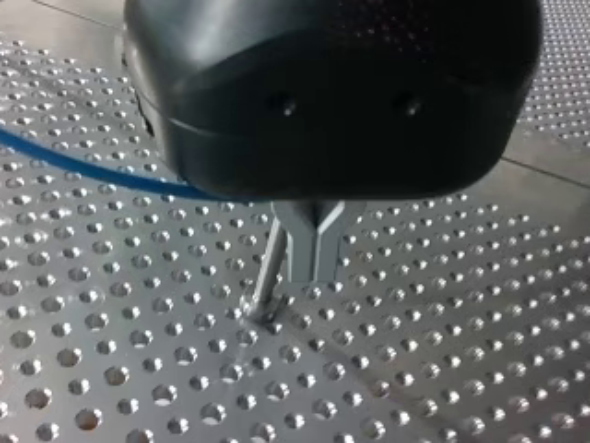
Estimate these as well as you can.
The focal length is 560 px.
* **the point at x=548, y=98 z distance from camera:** 0.525 metres
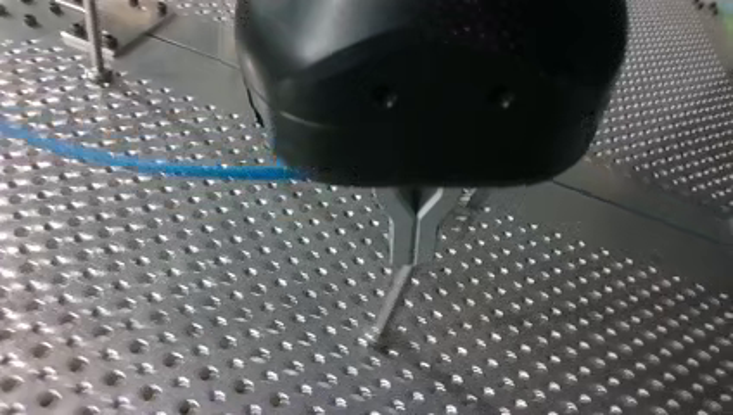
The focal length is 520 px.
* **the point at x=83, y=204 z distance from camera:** 0.335 metres
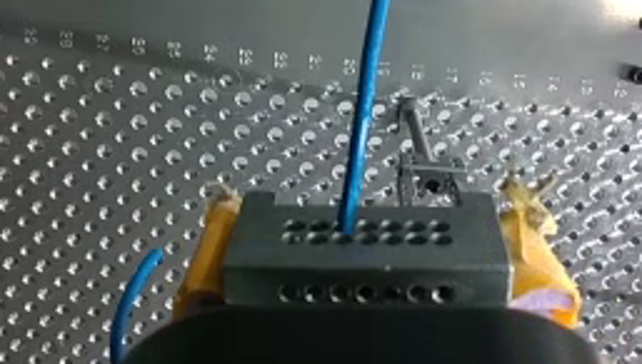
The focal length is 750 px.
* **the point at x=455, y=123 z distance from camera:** 0.470 metres
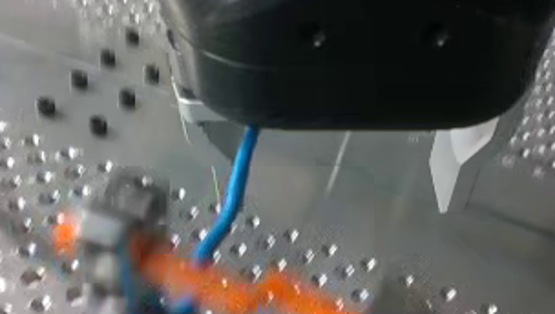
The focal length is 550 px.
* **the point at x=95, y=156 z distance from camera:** 0.291 metres
